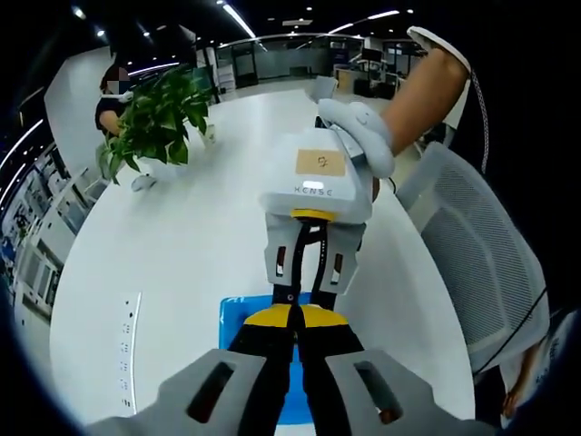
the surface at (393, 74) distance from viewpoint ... 11.8 ft
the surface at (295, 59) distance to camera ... 13.9 ft
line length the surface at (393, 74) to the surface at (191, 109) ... 19.0 ft
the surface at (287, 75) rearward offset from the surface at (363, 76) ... 3.3 ft
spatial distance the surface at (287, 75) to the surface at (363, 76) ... 7.7 ft
